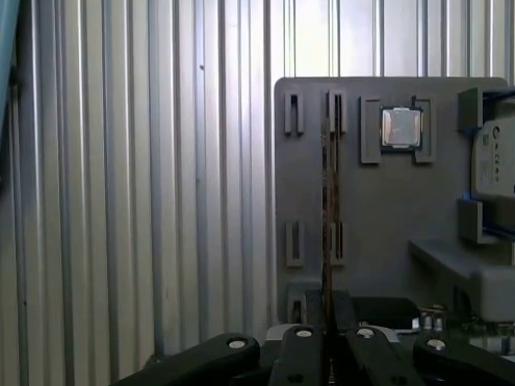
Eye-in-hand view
Should the camera swing right or left to bring the flat grey plastic tray at column 379, row 235 toward the centre of the view?
[A] right
[B] left
[A] right

For someone standing in front of the camera and facing it, is the flat grey plastic tray at column 379, row 235 to their left or right?
[A] left
[B] right
[A] left

